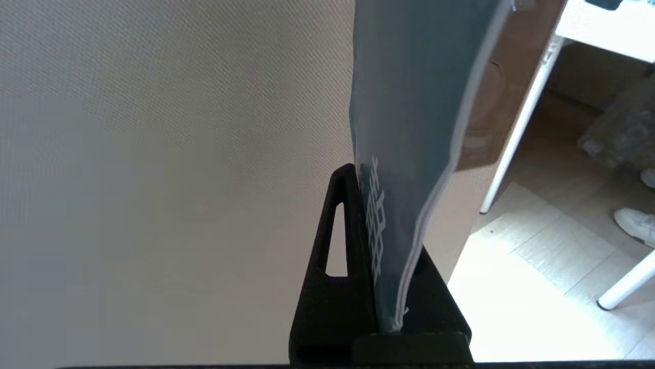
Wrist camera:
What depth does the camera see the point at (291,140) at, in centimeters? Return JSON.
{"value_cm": 16.7}
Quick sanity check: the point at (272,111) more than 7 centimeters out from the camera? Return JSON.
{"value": true}
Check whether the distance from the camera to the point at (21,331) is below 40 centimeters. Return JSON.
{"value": true}
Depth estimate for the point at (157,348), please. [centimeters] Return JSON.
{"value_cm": 26.6}
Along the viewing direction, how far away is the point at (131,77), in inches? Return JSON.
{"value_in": 4.9}
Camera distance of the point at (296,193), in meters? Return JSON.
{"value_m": 0.193}
